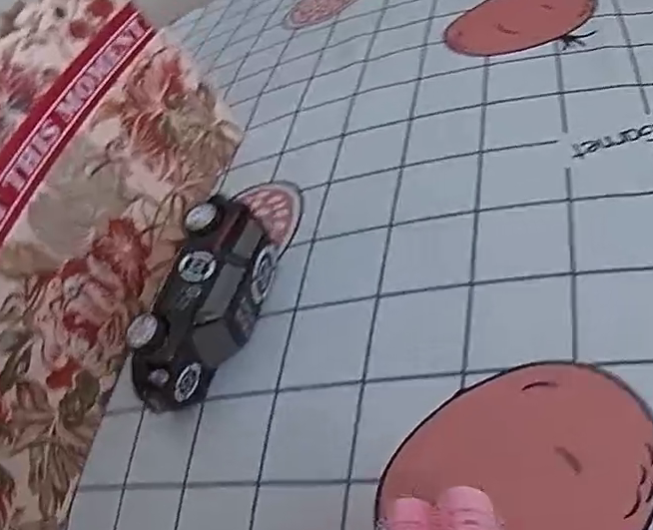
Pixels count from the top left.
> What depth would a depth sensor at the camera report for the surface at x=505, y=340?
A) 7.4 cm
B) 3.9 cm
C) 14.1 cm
C) 14.1 cm
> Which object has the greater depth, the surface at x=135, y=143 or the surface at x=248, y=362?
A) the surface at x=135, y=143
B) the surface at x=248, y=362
A) the surface at x=135, y=143
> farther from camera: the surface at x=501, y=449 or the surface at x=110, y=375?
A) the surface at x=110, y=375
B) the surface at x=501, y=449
A) the surface at x=110, y=375
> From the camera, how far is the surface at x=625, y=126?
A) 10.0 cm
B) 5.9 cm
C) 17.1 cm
C) 17.1 cm
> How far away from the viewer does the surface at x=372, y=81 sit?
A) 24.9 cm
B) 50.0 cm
A) 24.9 cm
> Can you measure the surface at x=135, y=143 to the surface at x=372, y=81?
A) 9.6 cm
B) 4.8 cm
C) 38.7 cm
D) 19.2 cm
A) 9.6 cm
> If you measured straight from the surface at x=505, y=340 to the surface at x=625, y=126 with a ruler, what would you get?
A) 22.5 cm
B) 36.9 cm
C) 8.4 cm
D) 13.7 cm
C) 8.4 cm
